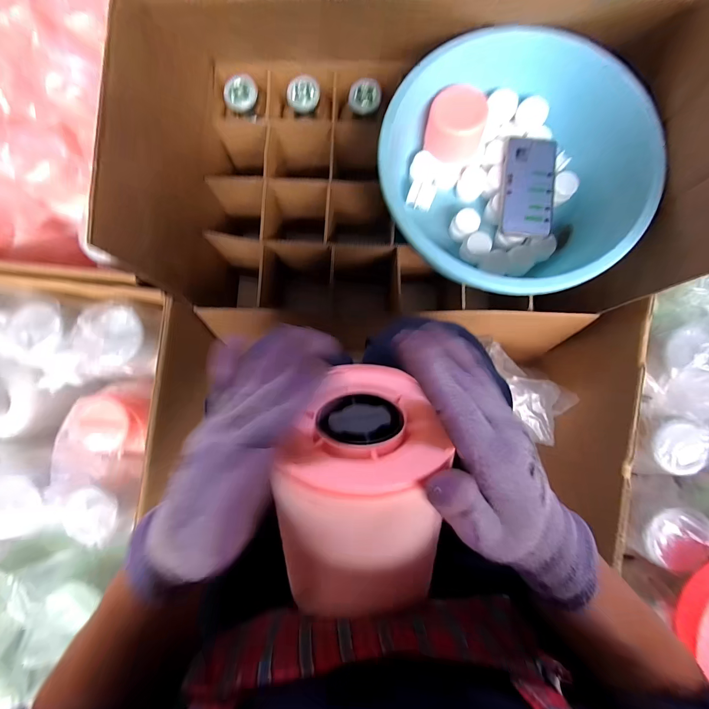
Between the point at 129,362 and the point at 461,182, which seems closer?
the point at 129,362

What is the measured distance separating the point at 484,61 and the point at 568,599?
25.73 inches

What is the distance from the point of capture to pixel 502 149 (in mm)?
528

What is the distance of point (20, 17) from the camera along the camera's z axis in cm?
54.2

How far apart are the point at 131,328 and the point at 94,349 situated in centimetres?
5.8

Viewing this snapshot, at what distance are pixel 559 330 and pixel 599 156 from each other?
0.273 m

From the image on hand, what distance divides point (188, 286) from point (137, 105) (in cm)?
23.9

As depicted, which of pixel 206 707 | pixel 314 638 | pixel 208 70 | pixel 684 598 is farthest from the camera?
pixel 208 70

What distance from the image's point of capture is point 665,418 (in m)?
0.505

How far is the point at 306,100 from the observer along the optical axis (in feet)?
1.993

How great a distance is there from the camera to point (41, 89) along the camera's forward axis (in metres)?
0.558

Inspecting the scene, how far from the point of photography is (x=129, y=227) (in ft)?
1.304

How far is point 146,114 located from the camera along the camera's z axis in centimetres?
42.8

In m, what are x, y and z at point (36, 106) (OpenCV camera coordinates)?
(-0.533, -0.415, 0.560)

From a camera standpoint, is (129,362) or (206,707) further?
(129,362)

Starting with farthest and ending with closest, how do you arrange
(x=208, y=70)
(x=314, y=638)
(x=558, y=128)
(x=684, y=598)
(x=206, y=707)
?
(x=208, y=70)
(x=558, y=128)
(x=684, y=598)
(x=314, y=638)
(x=206, y=707)

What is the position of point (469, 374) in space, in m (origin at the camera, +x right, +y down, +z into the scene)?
(0.077, 0.013, 0.224)

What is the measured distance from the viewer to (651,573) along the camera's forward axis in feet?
1.609

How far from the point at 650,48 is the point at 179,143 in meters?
0.678

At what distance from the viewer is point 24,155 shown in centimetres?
49.7

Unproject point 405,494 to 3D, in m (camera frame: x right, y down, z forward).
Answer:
(0.026, 0.073, 0.174)

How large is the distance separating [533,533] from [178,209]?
0.575 m
